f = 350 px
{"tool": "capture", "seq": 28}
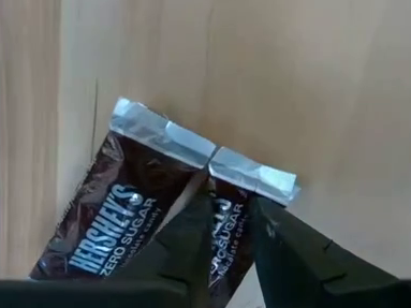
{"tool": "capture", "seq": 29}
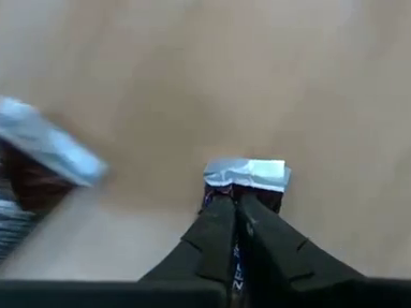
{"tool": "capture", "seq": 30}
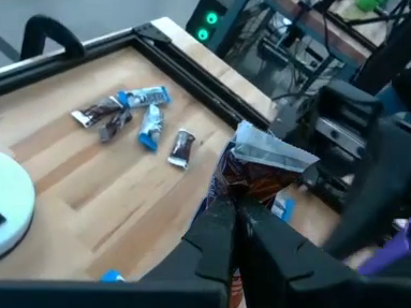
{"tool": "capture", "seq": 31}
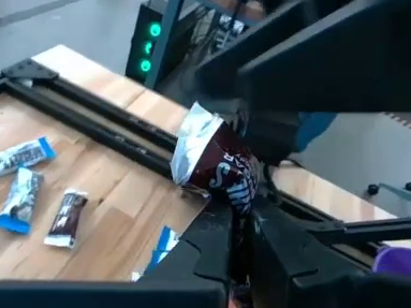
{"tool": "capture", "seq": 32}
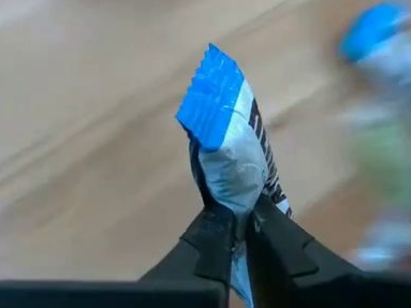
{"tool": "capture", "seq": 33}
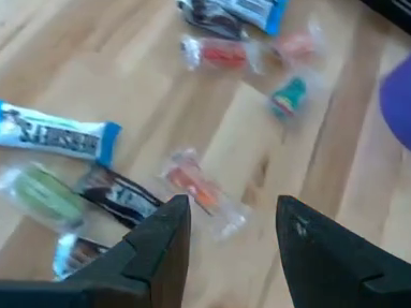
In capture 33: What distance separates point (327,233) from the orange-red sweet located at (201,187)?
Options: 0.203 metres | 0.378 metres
0.203 metres
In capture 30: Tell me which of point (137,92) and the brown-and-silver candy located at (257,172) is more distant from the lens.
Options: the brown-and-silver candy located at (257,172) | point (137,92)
point (137,92)
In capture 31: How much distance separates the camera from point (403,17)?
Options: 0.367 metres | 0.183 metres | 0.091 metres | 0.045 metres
0.091 metres
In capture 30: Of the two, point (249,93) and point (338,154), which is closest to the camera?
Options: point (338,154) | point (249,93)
point (338,154)
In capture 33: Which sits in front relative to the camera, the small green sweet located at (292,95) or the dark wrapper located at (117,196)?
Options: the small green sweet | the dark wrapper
the dark wrapper
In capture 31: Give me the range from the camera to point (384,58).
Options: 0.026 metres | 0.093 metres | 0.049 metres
0.093 metres
